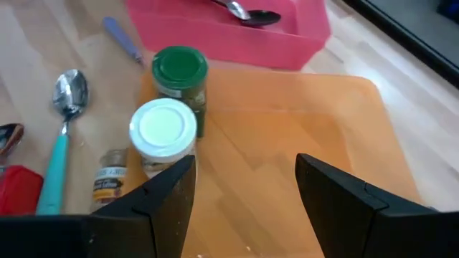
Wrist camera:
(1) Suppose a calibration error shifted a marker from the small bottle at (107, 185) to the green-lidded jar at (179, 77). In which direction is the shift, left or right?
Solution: right
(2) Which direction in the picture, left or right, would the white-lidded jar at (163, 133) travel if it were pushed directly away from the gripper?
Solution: left
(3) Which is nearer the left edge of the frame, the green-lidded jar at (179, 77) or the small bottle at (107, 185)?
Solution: the small bottle
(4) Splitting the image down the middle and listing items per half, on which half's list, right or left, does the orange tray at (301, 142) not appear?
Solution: left
